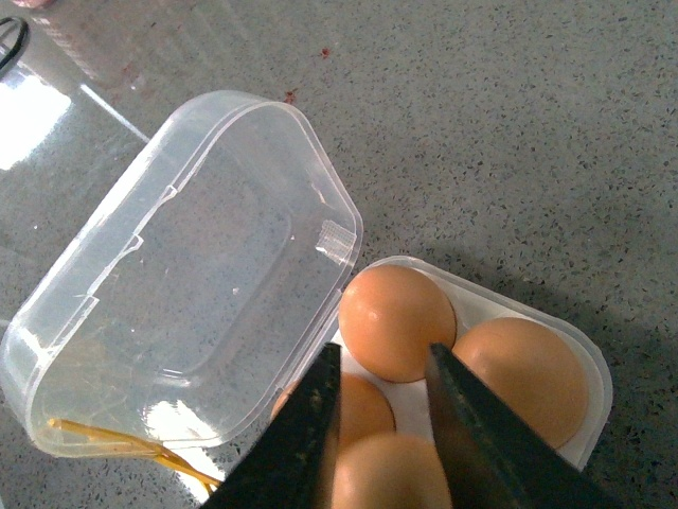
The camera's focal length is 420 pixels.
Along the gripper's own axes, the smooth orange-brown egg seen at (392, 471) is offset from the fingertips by 0.005 m right, 0.025 m down and 0.013 m back.
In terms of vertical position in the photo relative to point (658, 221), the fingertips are further down.
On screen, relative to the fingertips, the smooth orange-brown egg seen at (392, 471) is lower.
